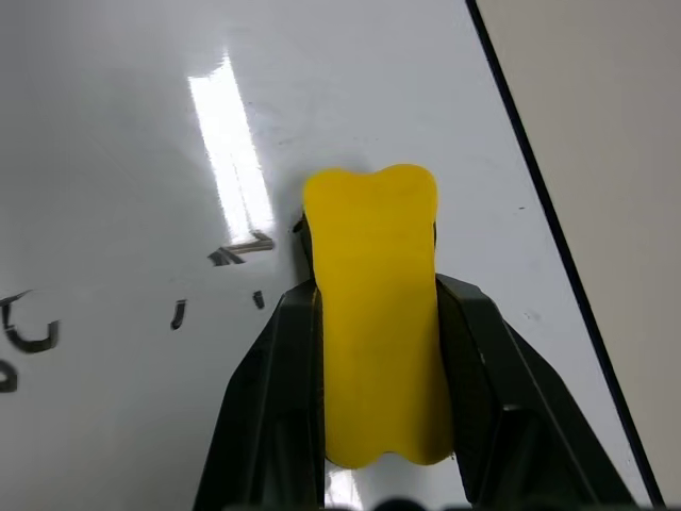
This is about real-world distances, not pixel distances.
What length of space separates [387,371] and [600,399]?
80 mm

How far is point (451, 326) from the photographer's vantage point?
0.266 feet

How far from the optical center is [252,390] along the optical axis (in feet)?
0.21

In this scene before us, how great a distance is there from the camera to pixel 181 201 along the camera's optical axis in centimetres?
10.3

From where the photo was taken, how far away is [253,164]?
11.0cm

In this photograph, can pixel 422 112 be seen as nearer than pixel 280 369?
No

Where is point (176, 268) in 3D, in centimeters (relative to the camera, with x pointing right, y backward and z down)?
(-3.8, -10.0, 0.3)

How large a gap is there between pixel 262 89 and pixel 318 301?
0.06 m

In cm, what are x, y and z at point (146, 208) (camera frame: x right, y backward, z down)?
(-4.5, -10.1, -1.1)

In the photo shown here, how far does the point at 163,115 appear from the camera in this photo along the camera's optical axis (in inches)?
4.14

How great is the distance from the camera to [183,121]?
10.6 centimetres

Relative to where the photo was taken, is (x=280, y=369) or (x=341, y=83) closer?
(x=280, y=369)

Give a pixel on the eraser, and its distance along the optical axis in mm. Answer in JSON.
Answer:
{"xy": [374, 309], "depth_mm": 87}

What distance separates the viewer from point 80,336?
92 millimetres

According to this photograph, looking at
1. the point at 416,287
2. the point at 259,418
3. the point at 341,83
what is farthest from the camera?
the point at 341,83

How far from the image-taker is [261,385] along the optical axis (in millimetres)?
66

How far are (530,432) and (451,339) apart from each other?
0.074 ft
